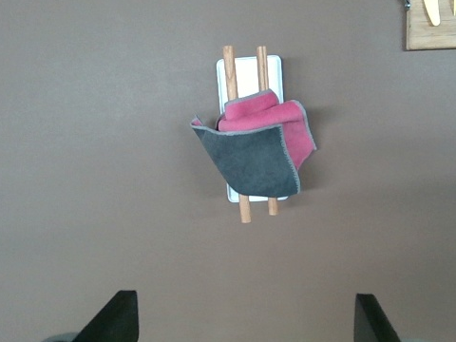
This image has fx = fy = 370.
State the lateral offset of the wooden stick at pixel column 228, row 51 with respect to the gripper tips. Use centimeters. 4.6 centimeters left, roughly.
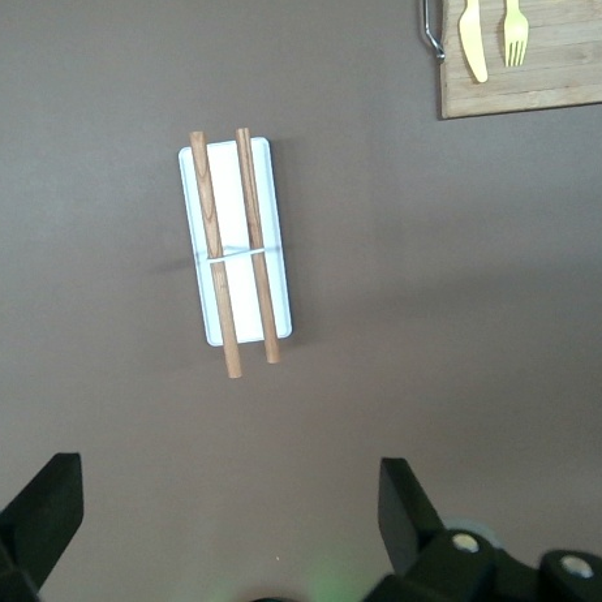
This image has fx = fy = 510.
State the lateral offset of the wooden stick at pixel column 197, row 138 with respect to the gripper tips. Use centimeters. 5.1 centimeters left, roughly.
